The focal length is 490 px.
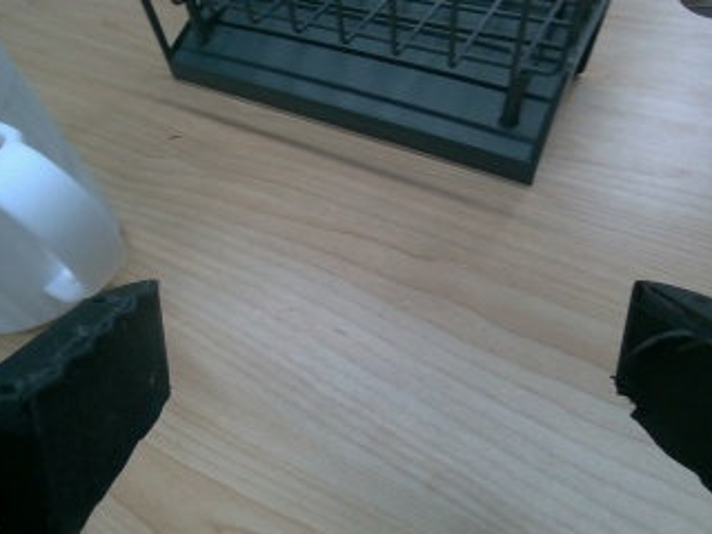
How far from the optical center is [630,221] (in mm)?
211

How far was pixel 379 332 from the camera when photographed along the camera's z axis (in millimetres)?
192

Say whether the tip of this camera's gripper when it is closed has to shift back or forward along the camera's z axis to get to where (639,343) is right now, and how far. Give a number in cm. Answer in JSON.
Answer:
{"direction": "back", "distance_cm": 3.0}

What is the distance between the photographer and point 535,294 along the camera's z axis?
0.642ft

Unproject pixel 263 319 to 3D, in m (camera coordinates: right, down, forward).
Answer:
(-0.038, 0.022, 0.201)

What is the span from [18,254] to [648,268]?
24.2cm

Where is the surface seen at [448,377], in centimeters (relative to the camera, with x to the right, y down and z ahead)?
(3.4, 4.1, 18.0)

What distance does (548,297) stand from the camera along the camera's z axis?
19.4cm

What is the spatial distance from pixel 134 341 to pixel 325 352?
117 mm

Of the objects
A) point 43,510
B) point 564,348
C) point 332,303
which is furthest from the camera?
point 332,303

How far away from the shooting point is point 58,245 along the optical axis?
5.52 inches

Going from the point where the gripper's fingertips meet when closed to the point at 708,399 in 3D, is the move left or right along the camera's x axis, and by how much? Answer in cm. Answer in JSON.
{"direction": "right", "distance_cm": 4.3}

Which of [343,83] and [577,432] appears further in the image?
[343,83]

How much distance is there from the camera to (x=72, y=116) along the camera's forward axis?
0.962 feet

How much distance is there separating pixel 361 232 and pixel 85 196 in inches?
4.50

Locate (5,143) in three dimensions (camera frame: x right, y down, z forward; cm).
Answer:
(-10.1, -3.6, 13.7)

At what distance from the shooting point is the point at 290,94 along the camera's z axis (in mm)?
263

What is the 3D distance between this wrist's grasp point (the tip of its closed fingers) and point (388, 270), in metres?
0.096

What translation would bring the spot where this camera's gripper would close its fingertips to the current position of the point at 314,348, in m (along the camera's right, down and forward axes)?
(-0.024, 0.026, 0.078)

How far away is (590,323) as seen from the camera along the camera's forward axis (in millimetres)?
186

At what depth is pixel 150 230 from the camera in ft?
0.769

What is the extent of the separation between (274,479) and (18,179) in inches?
4.78

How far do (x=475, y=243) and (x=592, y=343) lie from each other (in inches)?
2.43

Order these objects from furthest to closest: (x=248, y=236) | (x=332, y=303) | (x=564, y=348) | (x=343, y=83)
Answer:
1. (x=343, y=83)
2. (x=248, y=236)
3. (x=332, y=303)
4. (x=564, y=348)

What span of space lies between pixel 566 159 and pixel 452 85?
6.6 centimetres

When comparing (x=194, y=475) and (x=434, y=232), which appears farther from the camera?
(x=434, y=232)

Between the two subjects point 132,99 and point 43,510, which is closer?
point 43,510
